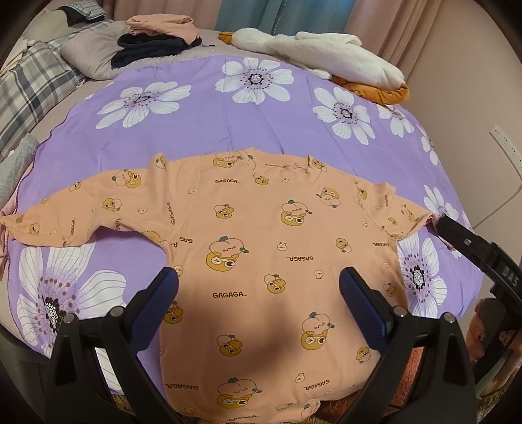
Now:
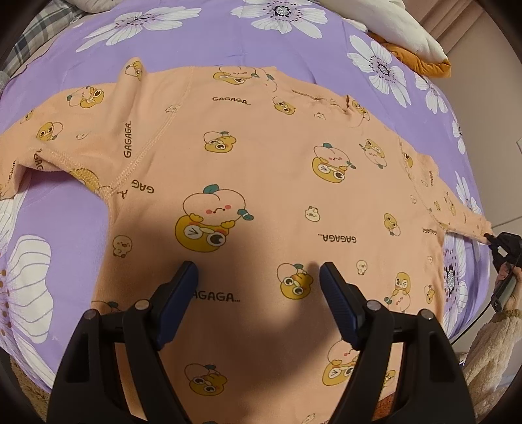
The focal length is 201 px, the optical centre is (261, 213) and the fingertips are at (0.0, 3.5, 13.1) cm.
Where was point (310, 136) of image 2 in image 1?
[279, 198]
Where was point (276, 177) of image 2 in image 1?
[259, 228]
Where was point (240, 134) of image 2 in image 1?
[236, 205]
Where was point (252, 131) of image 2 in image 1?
[243, 202]
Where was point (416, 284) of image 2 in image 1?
[372, 284]
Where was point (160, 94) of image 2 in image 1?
[181, 180]
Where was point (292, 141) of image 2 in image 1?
[267, 204]
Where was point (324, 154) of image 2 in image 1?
[289, 208]
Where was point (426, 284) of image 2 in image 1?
[385, 283]
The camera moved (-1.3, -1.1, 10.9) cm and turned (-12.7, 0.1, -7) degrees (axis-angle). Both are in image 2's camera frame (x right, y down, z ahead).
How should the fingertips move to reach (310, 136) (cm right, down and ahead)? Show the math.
In image 1: (279, 198)
Lens distortion: too large to triangulate
Estimated depth ≈ 17.2 cm
Right of the camera ≈ 4.5 cm
Down from the camera ≈ -7.0 cm
From the fingertips = (right, down, depth) - fingertips = (4.5, -7.0, 17.2) - (0.0, 3.5, 13.1) = (4.5, -10.5, 4.1) cm
If I closed now, would that point be between the fingertips? no
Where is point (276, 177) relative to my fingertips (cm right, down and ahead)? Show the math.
In image 1: (259, 228)
Lens distortion: too large to triangulate
Estimated depth ≈ 14.3 cm
Right of the camera = (x - centre x) · depth / focal length = (276 - 261) · 14.3 / 201 = 1.1 cm
Down from the camera = (y - centre y) · depth / focal length = (177 - 213) · 14.3 / 201 = -2.6 cm
From the fingertips = (right, down, depth) - fingertips = (1.1, -2.6, 14.3) - (0.0, 3.5, 13.1) = (1.1, -6.1, 1.2) cm
If I closed now, would that point be between the fingertips? no
